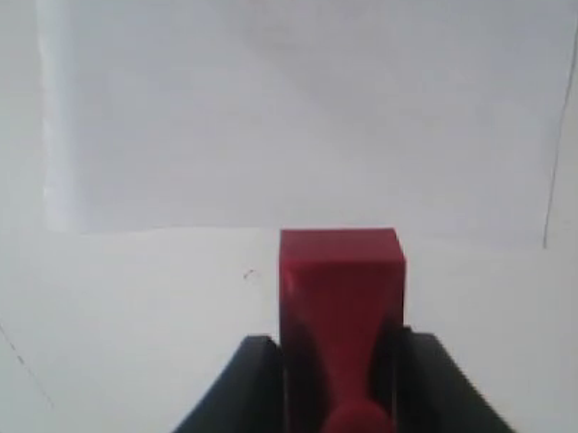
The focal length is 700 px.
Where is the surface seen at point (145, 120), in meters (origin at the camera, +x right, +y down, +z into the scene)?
(-0.041, -0.027, 0.203)

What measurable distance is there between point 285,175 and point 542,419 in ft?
0.409

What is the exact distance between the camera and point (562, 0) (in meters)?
0.191

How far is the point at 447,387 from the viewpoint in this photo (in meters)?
0.093

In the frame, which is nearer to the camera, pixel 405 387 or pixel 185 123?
pixel 405 387

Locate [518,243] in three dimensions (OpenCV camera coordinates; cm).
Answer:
(7.1, 0.8, 21.5)

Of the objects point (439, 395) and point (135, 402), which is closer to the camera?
point (439, 395)

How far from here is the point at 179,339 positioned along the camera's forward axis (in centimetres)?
22.7

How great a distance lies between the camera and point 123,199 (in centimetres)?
21.1

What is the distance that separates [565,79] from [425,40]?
0.141 feet

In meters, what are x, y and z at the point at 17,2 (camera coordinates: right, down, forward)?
(-0.072, -0.057, 0.192)

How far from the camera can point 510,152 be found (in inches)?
8.08

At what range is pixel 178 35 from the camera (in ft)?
0.636

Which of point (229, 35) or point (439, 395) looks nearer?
point (439, 395)

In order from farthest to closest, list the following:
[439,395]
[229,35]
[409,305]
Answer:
[409,305] > [229,35] > [439,395]

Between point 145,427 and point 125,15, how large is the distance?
0.131m

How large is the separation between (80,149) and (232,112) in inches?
1.76

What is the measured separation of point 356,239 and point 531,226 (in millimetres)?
111

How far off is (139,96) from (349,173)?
6.4 centimetres

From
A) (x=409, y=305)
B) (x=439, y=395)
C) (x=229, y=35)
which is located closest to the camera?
(x=439, y=395)

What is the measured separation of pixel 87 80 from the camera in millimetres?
199

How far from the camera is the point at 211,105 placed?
20.1 centimetres

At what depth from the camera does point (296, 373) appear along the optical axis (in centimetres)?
11.4
